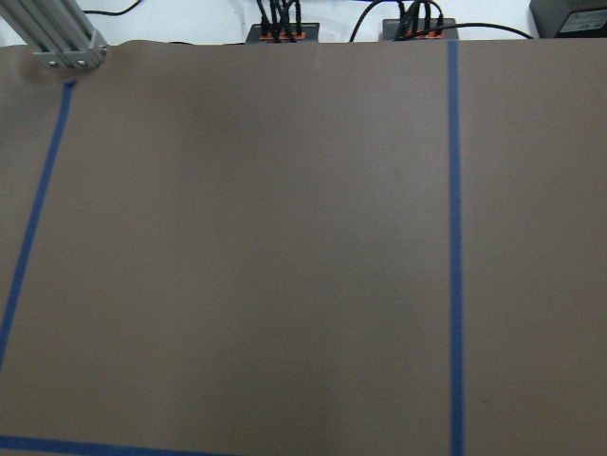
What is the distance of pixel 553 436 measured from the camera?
330 millimetres

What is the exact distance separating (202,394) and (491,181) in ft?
1.027

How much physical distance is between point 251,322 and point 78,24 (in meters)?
0.341

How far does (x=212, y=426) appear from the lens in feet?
1.162

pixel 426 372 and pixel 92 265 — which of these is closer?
pixel 426 372

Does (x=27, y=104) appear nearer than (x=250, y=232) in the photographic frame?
No

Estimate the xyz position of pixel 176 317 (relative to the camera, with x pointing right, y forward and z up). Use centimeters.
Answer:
(-11.1, 38.4, -8.0)

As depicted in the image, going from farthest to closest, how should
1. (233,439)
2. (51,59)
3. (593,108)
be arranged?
(51,59)
(593,108)
(233,439)

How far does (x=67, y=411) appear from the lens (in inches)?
14.45

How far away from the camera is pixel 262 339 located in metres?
0.372

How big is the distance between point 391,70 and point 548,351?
29.4cm

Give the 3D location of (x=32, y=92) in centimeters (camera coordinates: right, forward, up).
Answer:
(-29.4, 47.3, 14.5)

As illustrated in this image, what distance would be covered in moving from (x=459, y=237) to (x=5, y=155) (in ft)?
1.505

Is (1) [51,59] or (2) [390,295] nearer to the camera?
(2) [390,295]

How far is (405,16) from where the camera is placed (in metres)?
0.506

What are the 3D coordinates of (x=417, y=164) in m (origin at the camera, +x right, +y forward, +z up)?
(0.106, 0.408, 0.057)

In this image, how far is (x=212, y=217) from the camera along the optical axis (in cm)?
41.0

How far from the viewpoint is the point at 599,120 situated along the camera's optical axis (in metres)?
0.406

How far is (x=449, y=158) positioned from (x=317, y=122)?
130 millimetres

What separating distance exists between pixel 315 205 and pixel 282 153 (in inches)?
2.50

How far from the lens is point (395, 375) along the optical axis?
0.354 m

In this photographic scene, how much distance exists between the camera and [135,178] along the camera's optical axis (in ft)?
1.411

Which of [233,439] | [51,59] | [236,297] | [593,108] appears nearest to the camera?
[233,439]
